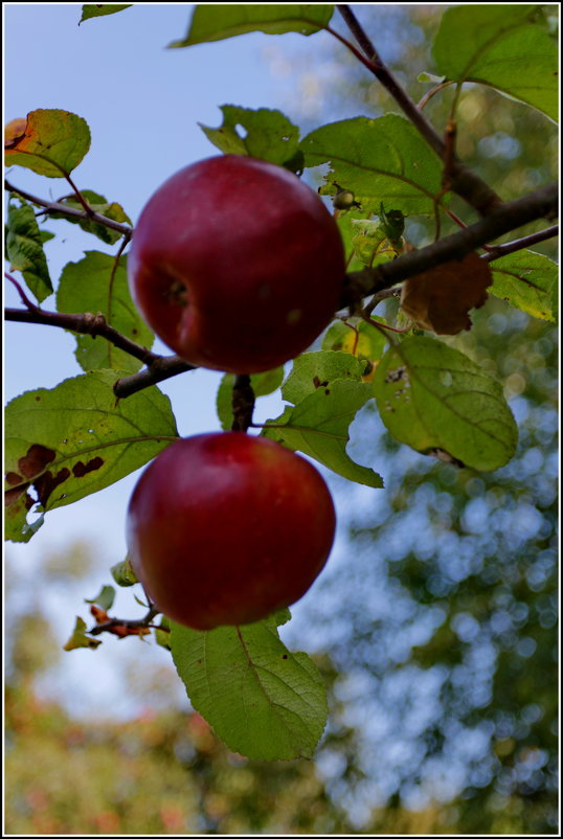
**Find the true width of the wilted brown leaf at pixel (447, 295). (in millimeters) No need to be exact.**
32 millimeters

**For a two-finger grasp, how wide is the thin twig at pixel (454, 244), in millimeters? No need to be exact.**
8 millimeters

**Tell me if the green leaf at pixel (252, 687) would slide into a 92 millimeters opening without touching the sides.**
yep

